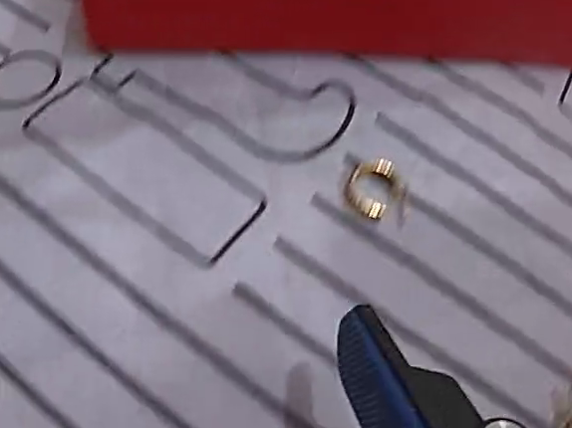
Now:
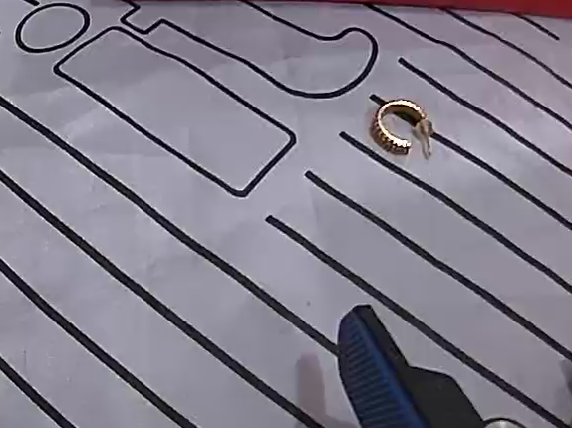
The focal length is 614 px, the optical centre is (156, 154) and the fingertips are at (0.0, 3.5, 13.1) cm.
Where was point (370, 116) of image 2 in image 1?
[344, 178]
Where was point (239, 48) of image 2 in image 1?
[213, 103]
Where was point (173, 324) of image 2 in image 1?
[138, 397]
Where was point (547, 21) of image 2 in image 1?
[533, 69]
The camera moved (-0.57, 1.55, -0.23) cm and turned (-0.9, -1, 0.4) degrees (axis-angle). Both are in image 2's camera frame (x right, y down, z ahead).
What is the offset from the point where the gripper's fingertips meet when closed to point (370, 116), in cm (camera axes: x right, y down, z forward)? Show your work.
In image 1: (344, 178)
Lens distortion: small
Without the rotation = (344, 178) rotated by (0.9, 1, -0.4) degrees = (356, 167)
Disparity in y = 167 - 116 = 51 px
Pixels from centre = 167 - 154 = 13 px
Depth = (focal length * move down - pixels from centre * move ahead) / disparity = (614 * 1.55 - 13 * (-0.23)) / 51 = (951.7 - (-2.99)) / 51 = 954.69 / 51 = 18.7 cm
Right of the camera: about 6.8 cm
Down from the camera: about -1.2 cm
From the fingertips = (right, down, depth) - fingertips = (6.8, -1.2, 18.7) - (0.0, 3.5, 13.1) = (6.8, -4.7, 5.6) cm
Between the fingers? no
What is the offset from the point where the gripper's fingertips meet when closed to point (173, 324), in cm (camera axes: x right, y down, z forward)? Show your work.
In image 1: (138, 397)
Lens distortion: too large to triangulate
Depth by eye: about 14.7 cm
Right of the camera = (x - centre x) * depth / focal length = (173 - 156) * 14.7 / 614 = 0.4 cm
Down from the camera = (y - centre y) * depth / focal length = (324 - 154) * 14.7 / 614 = 4.1 cm
From the fingertips = (right, down, depth) - fingertips = (0.4, 4.1, 14.7) - (0.0, 3.5, 13.1) = (0.4, 0.6, 1.6) cm
Between the fingers? maybe
